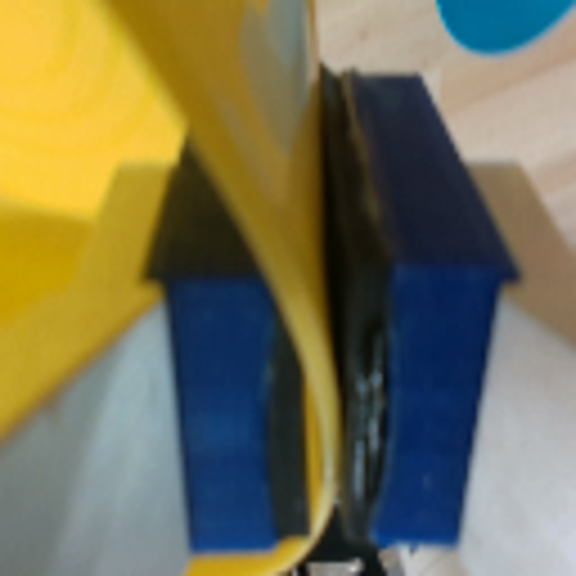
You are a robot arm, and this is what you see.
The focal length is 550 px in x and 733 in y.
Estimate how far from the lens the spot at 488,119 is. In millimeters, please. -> From where the picture was taken, the spot at 488,119 is about 417 mm away.
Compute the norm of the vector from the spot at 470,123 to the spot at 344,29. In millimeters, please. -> A string stretched from the spot at 470,123 to the spot at 344,29 would measure 126 mm.
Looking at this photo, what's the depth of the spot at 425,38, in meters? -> Relative to the camera, the spot at 425,38 sits at a depth of 0.363 m.
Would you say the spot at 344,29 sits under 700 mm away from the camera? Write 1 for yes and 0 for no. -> 1
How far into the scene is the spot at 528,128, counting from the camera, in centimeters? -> Looking through the camera, the spot at 528,128 is about 43.3 cm away.
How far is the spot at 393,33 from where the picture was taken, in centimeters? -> From the viewpoint of this photo, the spot at 393,33 is 35.6 cm away.
